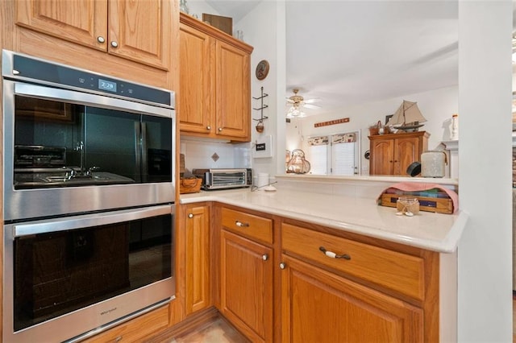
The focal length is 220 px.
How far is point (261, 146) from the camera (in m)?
2.062
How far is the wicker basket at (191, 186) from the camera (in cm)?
169.0
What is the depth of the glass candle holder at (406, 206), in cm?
95.2
